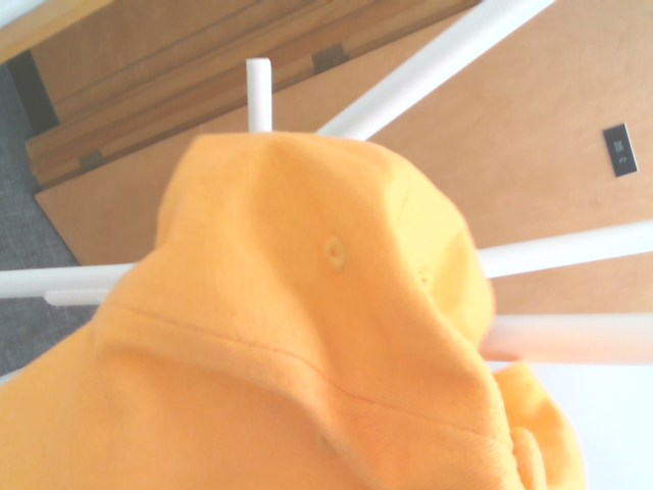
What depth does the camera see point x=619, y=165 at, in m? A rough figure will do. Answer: Roughly 1.52 m.
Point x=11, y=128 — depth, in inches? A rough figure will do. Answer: Estimated at 78 in.
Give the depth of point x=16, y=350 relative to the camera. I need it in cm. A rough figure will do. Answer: Estimated at 180 cm.
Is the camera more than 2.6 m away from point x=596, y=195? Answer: No
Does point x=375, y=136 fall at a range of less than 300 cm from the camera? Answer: Yes
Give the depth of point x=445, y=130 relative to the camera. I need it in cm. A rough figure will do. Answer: 161 cm.
